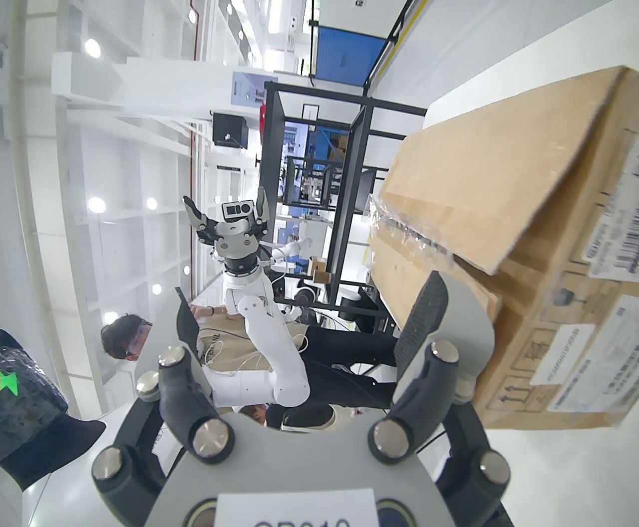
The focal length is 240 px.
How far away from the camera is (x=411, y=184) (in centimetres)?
31.8

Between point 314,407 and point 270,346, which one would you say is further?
point 314,407

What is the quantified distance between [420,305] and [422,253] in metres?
0.191

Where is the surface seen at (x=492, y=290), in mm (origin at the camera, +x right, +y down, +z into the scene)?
(126, 23, 168)

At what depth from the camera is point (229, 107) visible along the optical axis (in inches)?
133.07

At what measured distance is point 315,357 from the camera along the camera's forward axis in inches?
38.97

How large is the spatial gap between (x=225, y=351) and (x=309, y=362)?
0.347 meters

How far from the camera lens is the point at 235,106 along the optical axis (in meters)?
3.377

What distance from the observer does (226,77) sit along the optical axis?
10.733ft

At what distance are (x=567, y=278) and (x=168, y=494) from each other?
19.8 centimetres

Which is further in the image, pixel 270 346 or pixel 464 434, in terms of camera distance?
pixel 270 346

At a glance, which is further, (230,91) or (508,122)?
(230,91)

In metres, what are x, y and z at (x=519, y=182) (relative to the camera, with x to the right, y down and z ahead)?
(0.132, -0.048, 0.149)

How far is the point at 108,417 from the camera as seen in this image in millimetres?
417

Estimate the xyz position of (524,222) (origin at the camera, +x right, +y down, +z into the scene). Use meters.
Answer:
(0.122, -0.021, 0.135)

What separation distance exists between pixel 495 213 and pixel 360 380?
949mm

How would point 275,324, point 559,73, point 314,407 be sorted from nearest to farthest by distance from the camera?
point 559,73 < point 275,324 < point 314,407

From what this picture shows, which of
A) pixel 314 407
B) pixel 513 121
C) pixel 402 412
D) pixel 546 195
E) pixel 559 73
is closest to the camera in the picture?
pixel 402 412

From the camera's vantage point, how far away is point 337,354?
1.008 m

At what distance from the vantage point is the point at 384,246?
1.314ft

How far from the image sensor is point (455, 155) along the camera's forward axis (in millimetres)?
230

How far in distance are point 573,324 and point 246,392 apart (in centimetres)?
67.9

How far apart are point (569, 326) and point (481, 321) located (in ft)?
0.417
